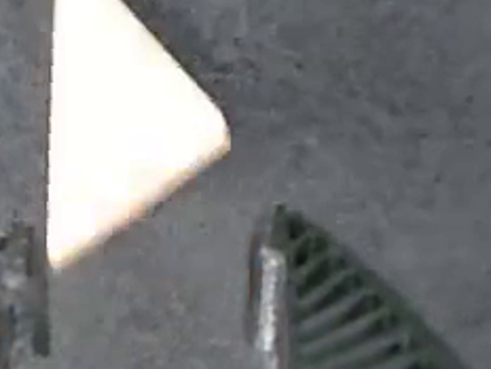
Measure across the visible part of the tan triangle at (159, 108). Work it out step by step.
Physical size: about 2.5 cm
Edges: (49, 105), (220, 110)
Size in pixels = sqrt((220 - 49)^2 + (110 - 105)^2) = 171 px
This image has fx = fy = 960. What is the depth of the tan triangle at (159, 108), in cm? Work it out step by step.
Depth = focal length * physical size / size in pixels = 960 * 2.5 / 171 = 14.0 cm
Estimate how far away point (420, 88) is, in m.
0.15
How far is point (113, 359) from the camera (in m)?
0.17
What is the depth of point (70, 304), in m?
0.16
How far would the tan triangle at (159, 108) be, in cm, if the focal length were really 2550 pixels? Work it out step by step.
Depth = focal length * physical size / size in pixels = 2550 * 2.5 / 171 = 37.3 cm
